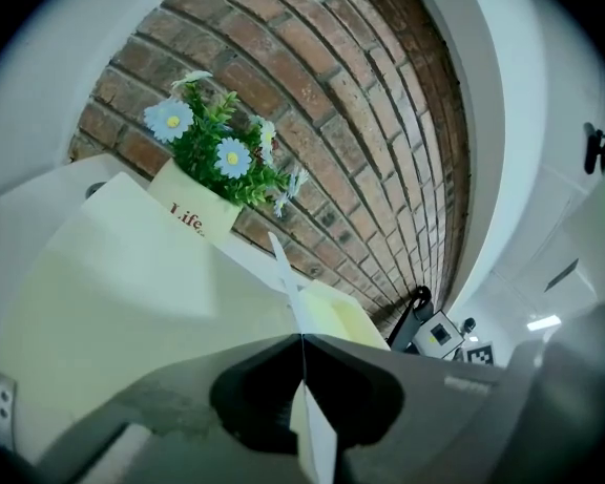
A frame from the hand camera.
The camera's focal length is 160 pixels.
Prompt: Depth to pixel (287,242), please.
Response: 345 mm

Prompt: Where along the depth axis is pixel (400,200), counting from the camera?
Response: 389 mm

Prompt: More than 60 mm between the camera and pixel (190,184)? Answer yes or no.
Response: yes

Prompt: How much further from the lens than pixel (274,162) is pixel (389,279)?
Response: 365 mm

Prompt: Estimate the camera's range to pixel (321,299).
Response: 347 mm

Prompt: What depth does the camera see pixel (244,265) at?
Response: 244 mm

